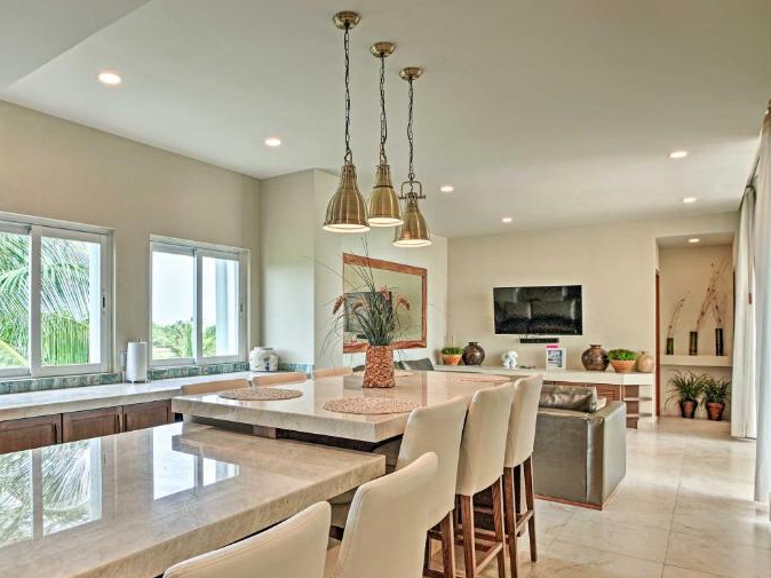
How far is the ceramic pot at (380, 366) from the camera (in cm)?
286.7
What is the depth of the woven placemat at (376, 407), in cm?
214.6
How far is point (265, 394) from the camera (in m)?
2.422
